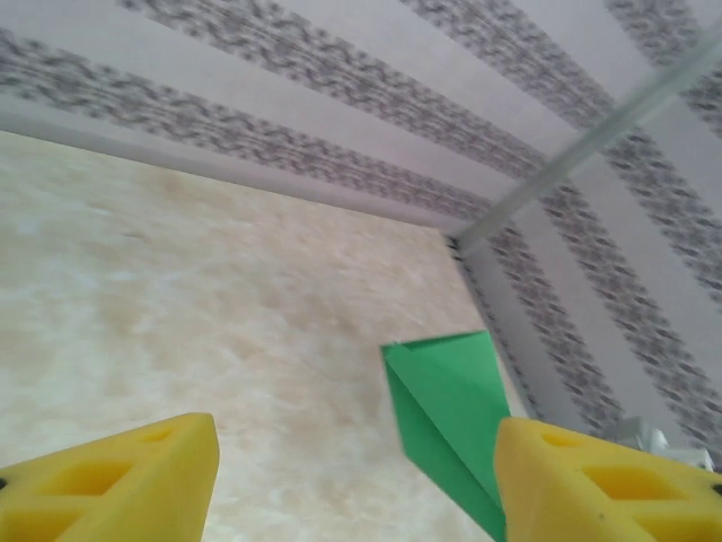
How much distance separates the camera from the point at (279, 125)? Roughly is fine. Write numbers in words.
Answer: Twenty-two inches
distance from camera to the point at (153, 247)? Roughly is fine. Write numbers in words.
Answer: Nineteen inches
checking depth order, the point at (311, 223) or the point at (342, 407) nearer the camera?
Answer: The point at (342, 407)
